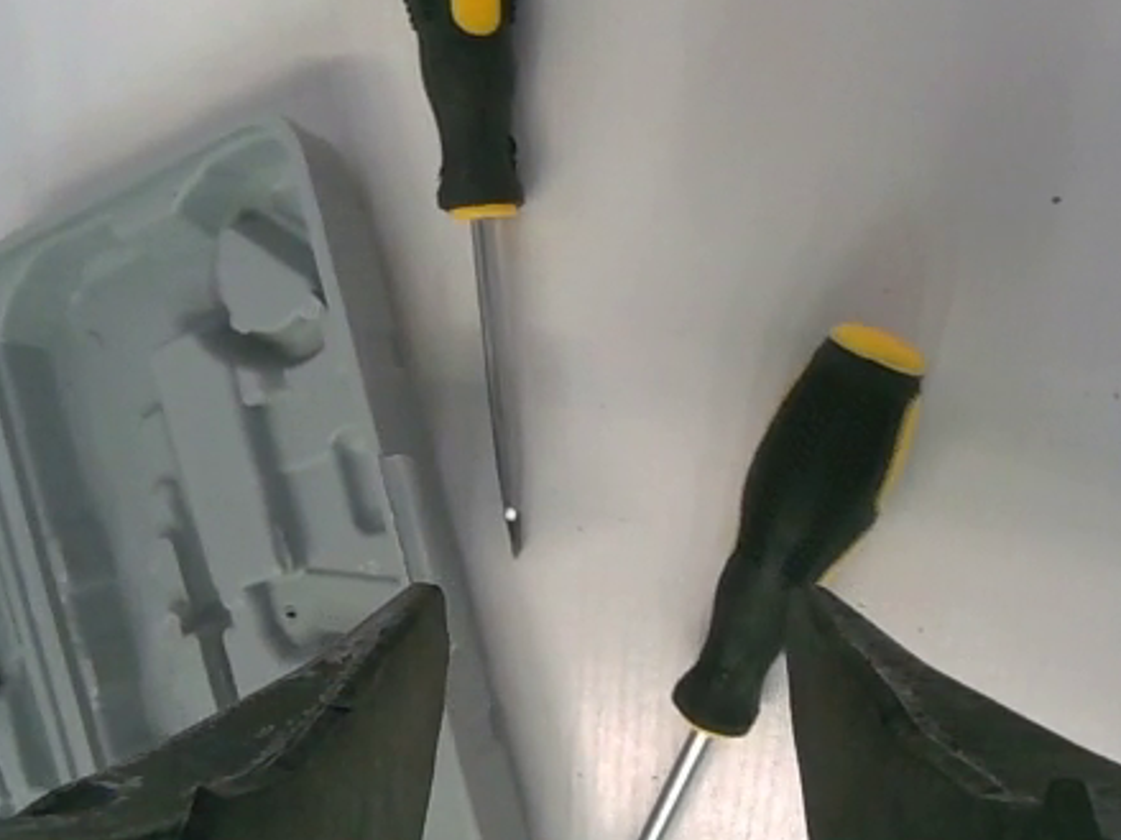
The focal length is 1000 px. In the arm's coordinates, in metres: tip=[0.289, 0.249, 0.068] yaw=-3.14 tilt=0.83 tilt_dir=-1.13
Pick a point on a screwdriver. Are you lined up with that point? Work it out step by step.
Screwdriver: pixel (831, 453)
Spot straight below the gripper: (738, 530)
Error right in the image ≈ 0.022 m
Error up in the image ≈ 0.020 m
Image right, in the arm's axes = (cos(yaw), sin(yaw)) = (cos(-3.14), sin(-3.14)) = (-1.000, -0.002)
Image up, in the arm's axes = (-sin(yaw), cos(yaw)) = (0.002, -1.000)
Move = error right × image right + error up × image up = 0.022 × (-1.000, -0.002) + 0.020 × (0.002, -1.000) = (-0.022, -0.020) m
Target = tip + move = (0.289, 0.249) + (-0.022, -0.020) = (0.267, 0.229) m
Distance to move = √((-0.022)² + (-0.020)²) = 0.030 m
Lined up (within 0.02 m)? 0.030 ≥ 0.02, so no
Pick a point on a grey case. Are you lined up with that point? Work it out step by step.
Grey case: pixel (126, 476)
Spot straight below the gripper: (738, 530)
Error right in the image ≈ -0.169 m
Error up in the image ≈ 0.001 m
Image right, in the arm's axes = (cos(yaw), sin(yaw)) = (cos(-3.14), sin(-3.14)) = (-1.000, -0.002)
Image up, in the arm's axes = (-sin(yaw), cos(yaw)) = (0.002, -1.000)
Move = error right × image right + error up × image up = -0.169 × (-1.000, -0.002) + 0.001 × (0.002, -1.000) = (0.169, -0.001) m
Target = tip + move = (0.289, 0.249) + (0.169, -0.001) = (0.458, 0.248) m
Distance to move = √(0.169² + (-0.001)²) = 0.169 m
Lined up (within 0.02 m)? 0.169 ≥ 0.02, so no
